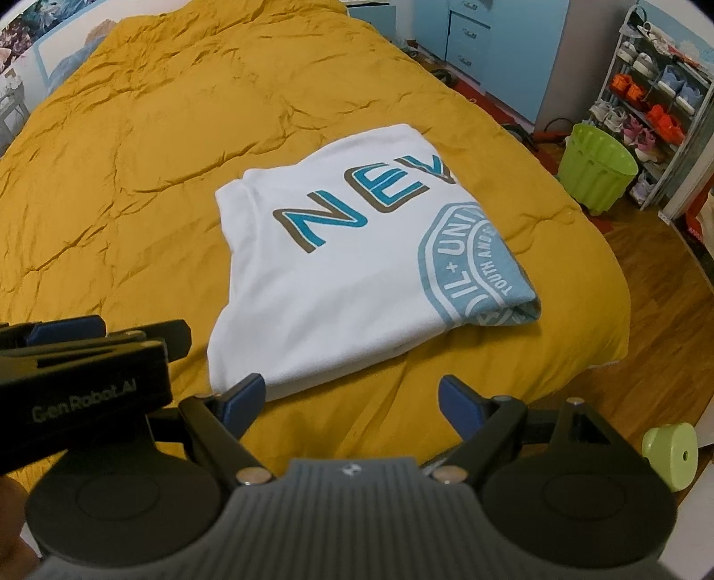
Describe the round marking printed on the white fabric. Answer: It is a blue circular emblem with pale lettering running around it.
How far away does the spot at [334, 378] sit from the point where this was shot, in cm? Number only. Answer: 24.4
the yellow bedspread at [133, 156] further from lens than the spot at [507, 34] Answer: nope
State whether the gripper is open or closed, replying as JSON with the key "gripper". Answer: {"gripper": "open"}
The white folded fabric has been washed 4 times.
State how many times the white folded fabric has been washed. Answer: The white folded fabric has been washed 4 times.
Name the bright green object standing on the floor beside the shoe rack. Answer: A plastic bin or basket
